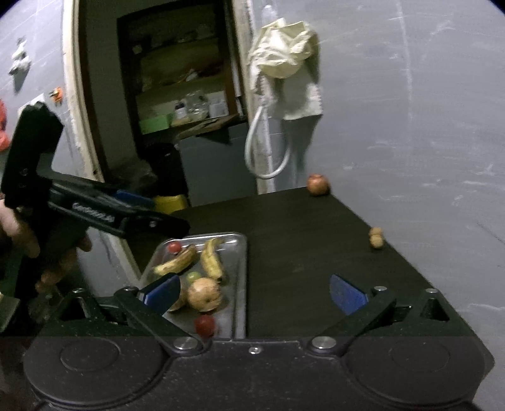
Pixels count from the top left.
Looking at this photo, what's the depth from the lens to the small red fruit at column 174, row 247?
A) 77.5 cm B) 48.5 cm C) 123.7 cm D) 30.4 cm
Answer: B)
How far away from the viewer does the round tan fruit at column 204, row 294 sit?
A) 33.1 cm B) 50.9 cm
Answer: A)
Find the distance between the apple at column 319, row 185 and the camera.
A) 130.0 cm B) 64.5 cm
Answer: B)
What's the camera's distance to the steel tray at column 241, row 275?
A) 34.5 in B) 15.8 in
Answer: B)
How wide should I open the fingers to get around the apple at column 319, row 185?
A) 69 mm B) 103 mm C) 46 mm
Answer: A)
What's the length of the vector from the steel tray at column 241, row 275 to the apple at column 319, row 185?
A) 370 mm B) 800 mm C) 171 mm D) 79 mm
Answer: A)
